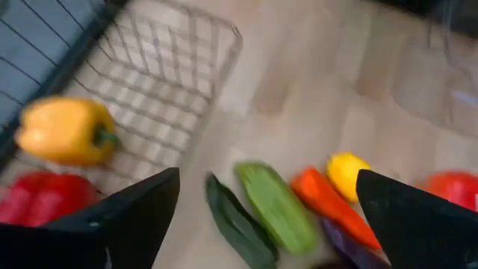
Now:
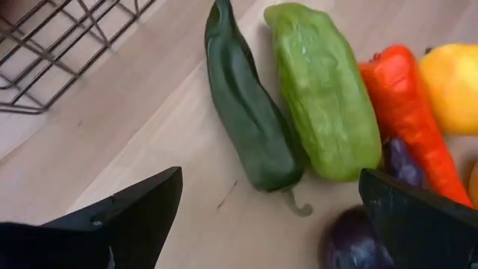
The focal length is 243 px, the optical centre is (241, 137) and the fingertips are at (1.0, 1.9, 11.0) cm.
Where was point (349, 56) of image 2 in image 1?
[281, 186]
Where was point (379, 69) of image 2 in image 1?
[302, 184]
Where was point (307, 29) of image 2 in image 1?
[256, 179]
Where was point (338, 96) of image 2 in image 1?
[281, 212]
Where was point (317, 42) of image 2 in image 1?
[263, 186]
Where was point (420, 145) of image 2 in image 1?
[338, 219]
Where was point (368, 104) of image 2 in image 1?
[300, 210]
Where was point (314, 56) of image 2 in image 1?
[263, 194]
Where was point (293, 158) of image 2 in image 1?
[270, 250]
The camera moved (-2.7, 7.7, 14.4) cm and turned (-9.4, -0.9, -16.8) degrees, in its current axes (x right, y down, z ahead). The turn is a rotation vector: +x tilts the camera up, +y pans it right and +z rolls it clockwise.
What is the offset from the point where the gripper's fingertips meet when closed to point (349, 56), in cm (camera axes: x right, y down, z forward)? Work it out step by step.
In image 1: (281, 186)
Lens distortion: small
With the camera's turn undone = (281, 186) rotated by (9.4, 0.9, 16.8) degrees = (274, 156)
Parallax in y = 156 - 56 = 100 px
Pixels from centre = 156 - 137 = 19 px
Depth = (focal length × move down - pixels from centre × move ahead) / parallax = (243 × 7.7 - 19 × 14.4) / 100 = (1871.1 - 273.6) / 100 = 1597.5 / 100 = 16.0 cm
Right of the camera = (x - centre x) × depth / focal length = (349 - 241) × 16.0 / 243 = 7.1 cm
Down from the camera = (y - centre y) × depth / focal length = (56 - 137) × 16.0 / 243 = -5.3 cm
From the fingertips = (right, down, depth) - fingertips = (7.1, -5.3, 16.0) - (1.0, 1.9, 11.0) = (6.1, -7.2, 5.0) cm
Would the fingertips close on that exact spot? no
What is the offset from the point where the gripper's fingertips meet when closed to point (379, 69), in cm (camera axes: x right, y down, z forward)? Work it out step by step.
In image 1: (302, 184)
Lens distortion: small
With the camera's turn undone = (302, 184) rotated by (9.4, 0.9, 16.8) degrees = (294, 160)
Parallax in y = 160 - 69 = 91 px
Pixels from centre = 160 - 137 = 23 px
Depth = (focal length × move down - pixels from centre × move ahead) / parallax = (243 × 7.7 - 23 × 14.4) / 91 = (1871.1 - 331.2) / 91 = 1539.9 / 91 = 16.9 cm
Right of the camera ≈ 9.8 cm
Down from the camera ≈ -4.7 cm
From the fingertips = (right, down, depth) - fingertips = (9.8, -4.7, 16.9) - (1.0, 1.9, 11.0) = (8.8, -6.6, 5.9) cm
Would the fingertips close on that exact spot? no
